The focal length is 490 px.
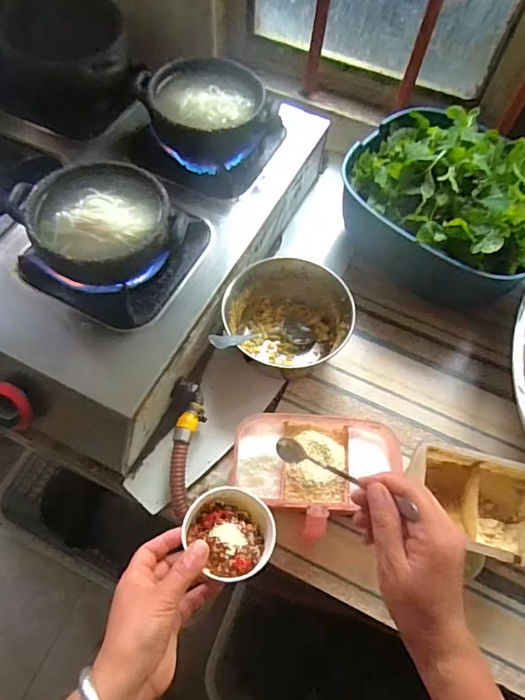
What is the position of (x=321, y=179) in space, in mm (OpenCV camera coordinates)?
(100, -287, 818)

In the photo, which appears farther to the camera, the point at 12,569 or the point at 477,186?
the point at 12,569

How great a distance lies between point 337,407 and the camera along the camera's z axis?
2.000 ft

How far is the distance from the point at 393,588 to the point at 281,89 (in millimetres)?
752

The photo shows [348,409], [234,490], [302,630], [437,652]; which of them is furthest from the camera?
[302,630]

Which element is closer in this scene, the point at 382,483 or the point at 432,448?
the point at 382,483

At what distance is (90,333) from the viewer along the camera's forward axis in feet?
1.74

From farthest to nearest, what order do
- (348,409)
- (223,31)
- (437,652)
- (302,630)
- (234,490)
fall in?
1. (302,630)
2. (223,31)
3. (348,409)
4. (234,490)
5. (437,652)

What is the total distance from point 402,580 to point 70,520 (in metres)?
0.88

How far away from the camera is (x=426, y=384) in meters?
0.64

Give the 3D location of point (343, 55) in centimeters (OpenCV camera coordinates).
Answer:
(12.9, -46.7, 77.2)

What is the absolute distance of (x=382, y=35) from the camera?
0.71m

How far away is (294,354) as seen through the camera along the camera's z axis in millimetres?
647

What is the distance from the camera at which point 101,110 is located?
0.68 m

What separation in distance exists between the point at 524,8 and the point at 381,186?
284 mm

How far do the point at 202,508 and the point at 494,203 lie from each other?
0.49m

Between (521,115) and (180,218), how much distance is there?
1.748 ft

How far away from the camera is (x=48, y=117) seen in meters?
0.68

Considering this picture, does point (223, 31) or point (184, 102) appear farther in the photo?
point (223, 31)

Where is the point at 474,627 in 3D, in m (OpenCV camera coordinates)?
(0.214, 0.279, 0.489)

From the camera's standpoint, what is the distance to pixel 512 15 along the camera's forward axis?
0.64 meters

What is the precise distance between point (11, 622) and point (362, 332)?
3.428 feet

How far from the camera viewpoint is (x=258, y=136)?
2.175 feet
